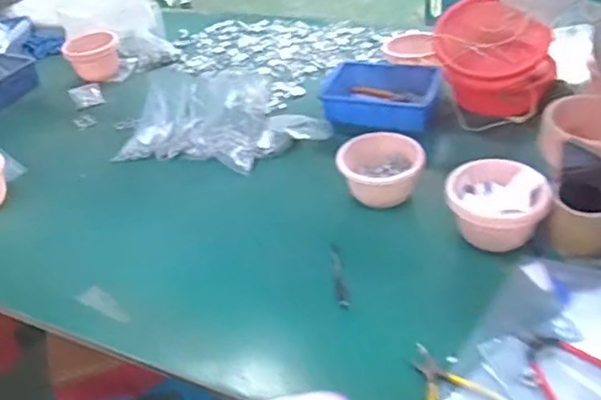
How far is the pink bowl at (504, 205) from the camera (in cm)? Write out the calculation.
Endpoints: (445, 197), (552, 197)
Real size: about 17.4 cm
Apparent size = 552 - 445 = 107 px
Focal length: about 600 px
Depth = focal length * real size / apparent size = 600 * 17.4 / 107 = 97.6 cm
